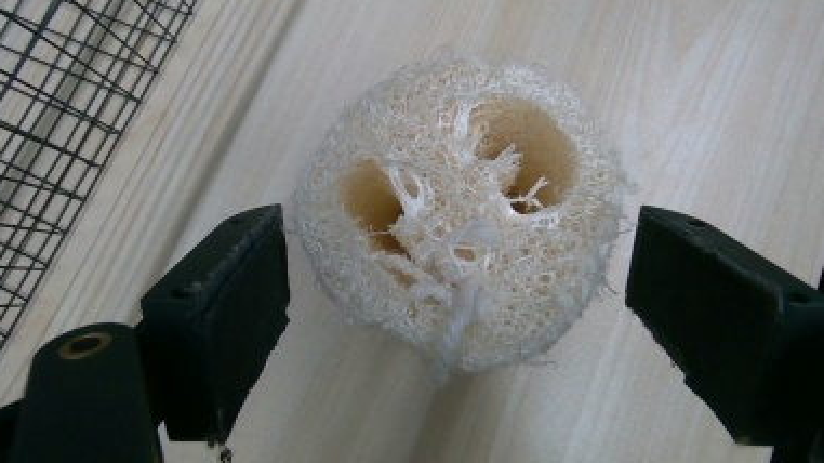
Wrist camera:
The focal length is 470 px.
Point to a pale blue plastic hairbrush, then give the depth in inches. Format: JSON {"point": null, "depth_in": null}
Give me the range from the camera to the loofah sponge at <461, 213>. Report lengths in inches. Round it. Format: JSON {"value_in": 3}
